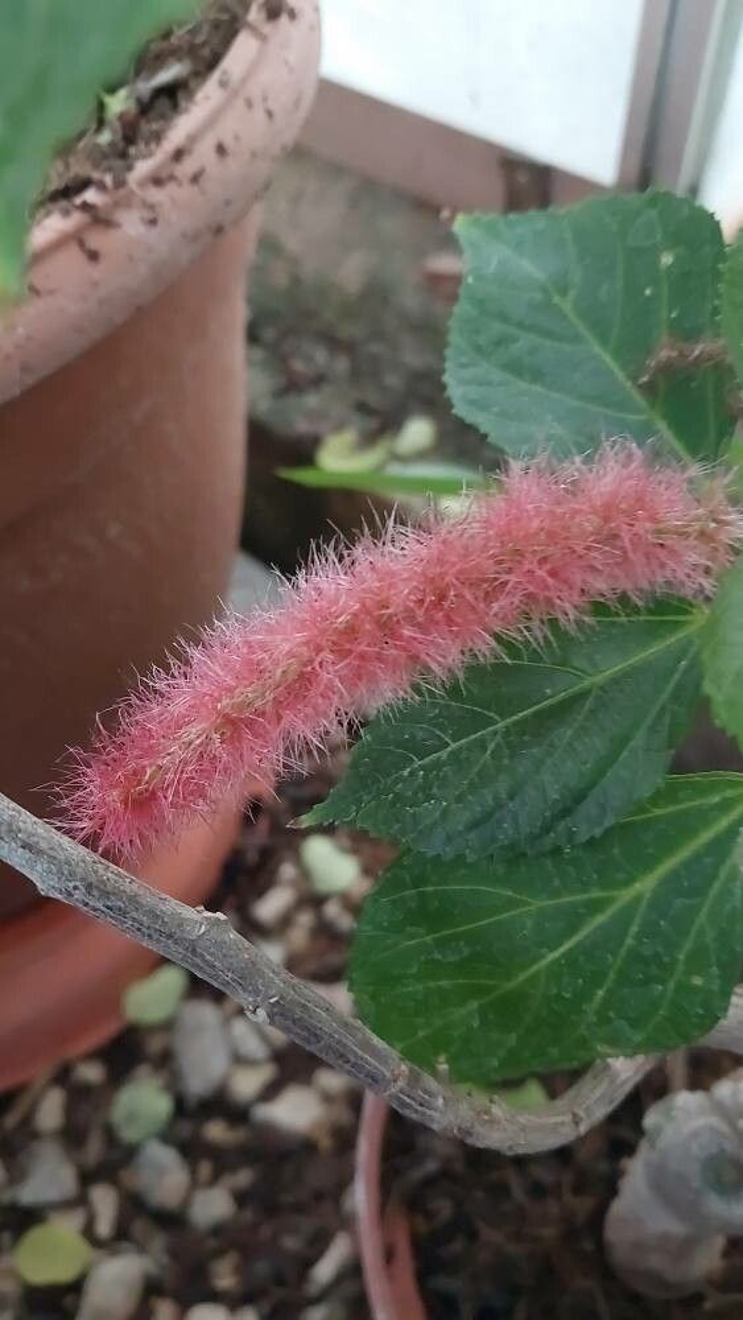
Q: What would you say the width of the small rock at pixel column 201, row 1048 is?
A: 1.8 cm.
Q: Between the two, the small rock at pixel column 201, row 1048 and the green leaf at pixel column 531, row 739, which is the larger?
A: The green leaf.
Q: Estimate the true distance between the small rock at pixel column 201, row 1048 and the green leaf at pixel column 531, row 739.
A: 25.5 cm.
Q: Who's closer to the camera, the small rock at pixel column 201, row 1048 or the green leaf at pixel column 531, row 739?
A: The green leaf.
